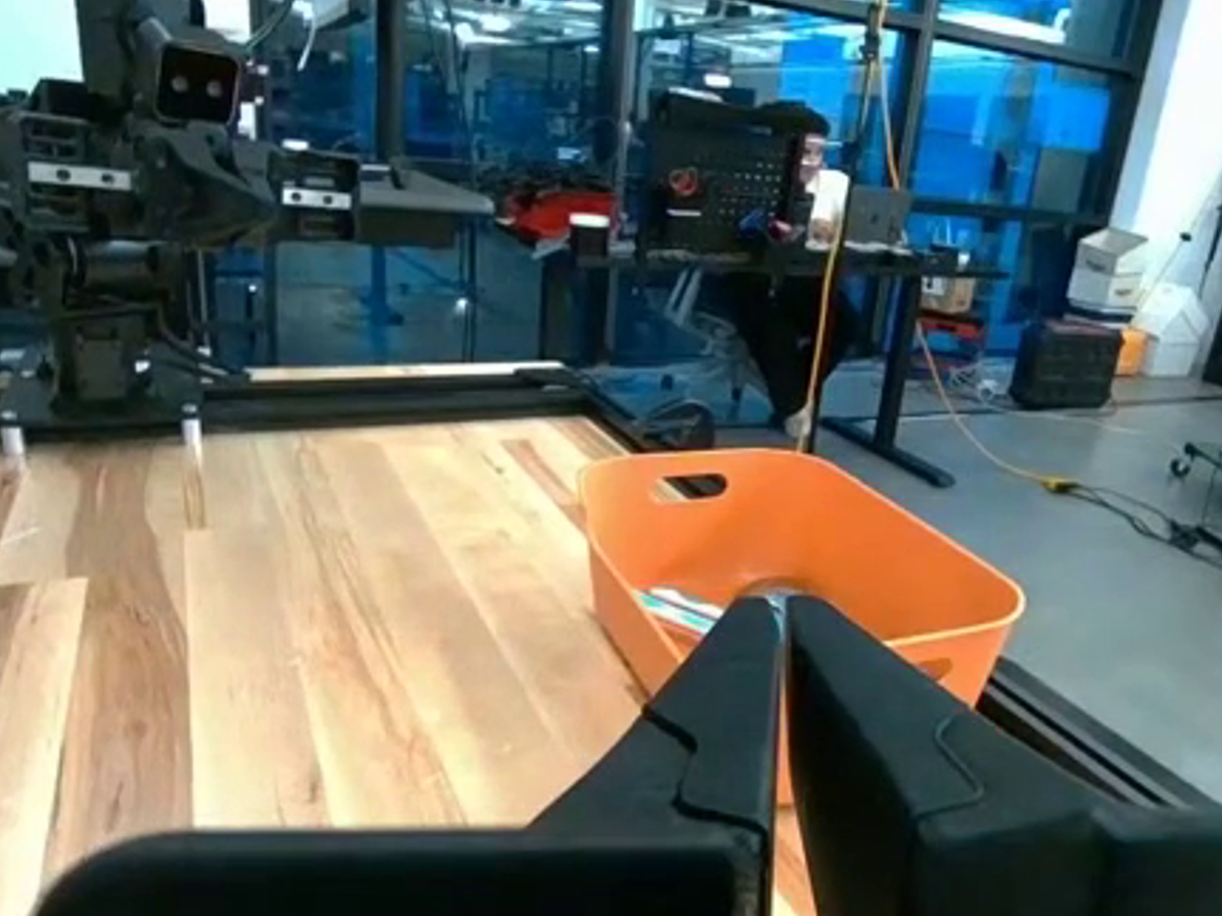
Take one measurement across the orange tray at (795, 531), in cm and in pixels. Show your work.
Physical size ~ 19.3 cm
Opposite edges: (590, 566), (1012, 581)
Size in pixels = sqrt((1012 - 590)**2 + (581 - 566)**2) = 422 px
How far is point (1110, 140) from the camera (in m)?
5.21
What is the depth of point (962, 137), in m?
4.89
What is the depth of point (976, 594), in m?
0.40
